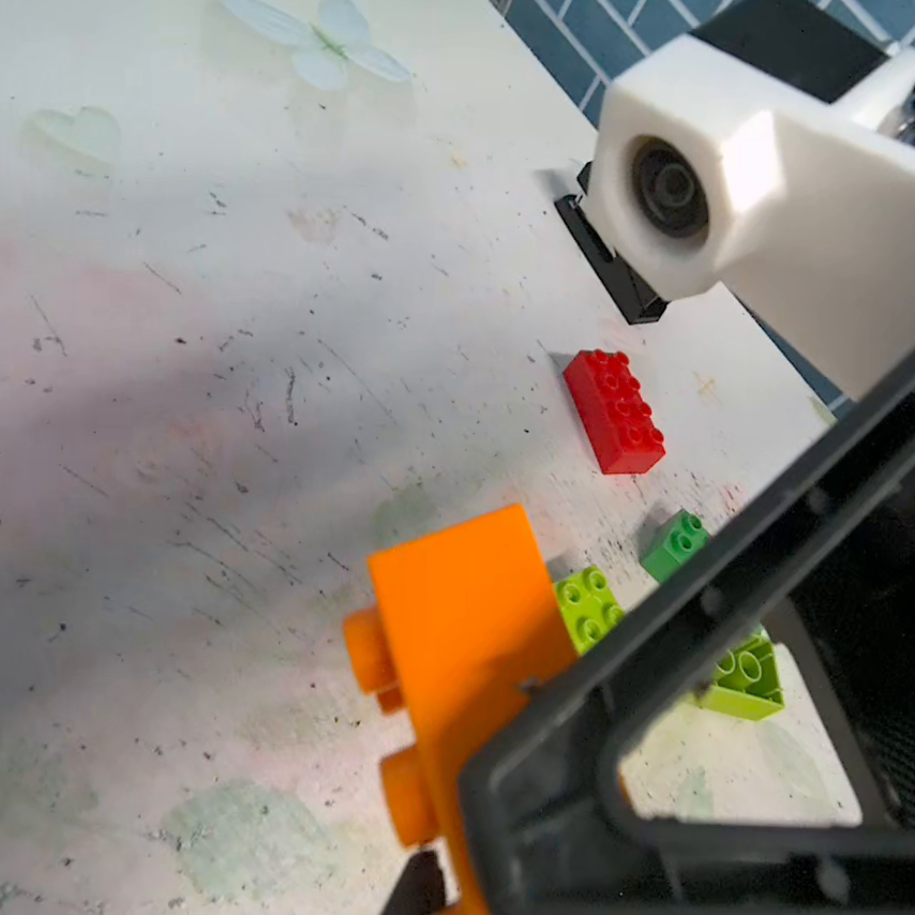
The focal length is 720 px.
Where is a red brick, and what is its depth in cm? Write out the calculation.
Position in the image: (613, 410)
Edge pixels: (587, 350), (641, 474)
Apparent size = √((641 - 587)² + (474 - 350)²) = 135 px
Physical size ≈ 6.7 cm
Depth = focal length × physical size / apparent size = 720 × 6.7 / 135 = 35.7 cm
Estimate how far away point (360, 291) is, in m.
0.35
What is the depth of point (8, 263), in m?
0.27
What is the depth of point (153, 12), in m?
0.38
